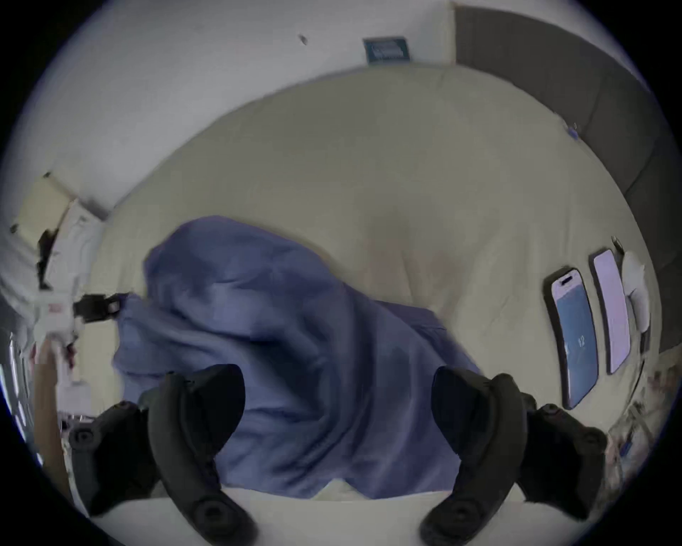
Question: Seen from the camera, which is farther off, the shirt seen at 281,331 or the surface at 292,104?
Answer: surface at 292,104

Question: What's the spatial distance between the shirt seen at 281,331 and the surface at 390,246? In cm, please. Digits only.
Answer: 13.8

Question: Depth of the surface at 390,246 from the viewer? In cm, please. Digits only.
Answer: 18.1

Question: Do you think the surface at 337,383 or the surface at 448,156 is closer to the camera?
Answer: surface at 337,383

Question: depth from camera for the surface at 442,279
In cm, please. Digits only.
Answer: 16.0

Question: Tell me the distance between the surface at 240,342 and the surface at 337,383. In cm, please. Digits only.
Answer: 11.9

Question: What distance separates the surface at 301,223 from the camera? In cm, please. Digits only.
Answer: 21.4

